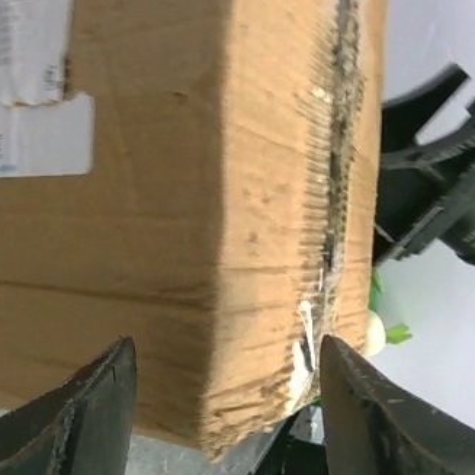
- Are the gripper and the box seen at x=111, y=127 aligned to within 2 cm?
(A) Yes
(B) No
- B
- how much further forward from the jaw tips to the box seen at x=111, y=127
(A) 7.3 cm
(B) 10.3 cm
(C) 5.2 cm
(D) 14.5 cm
- C
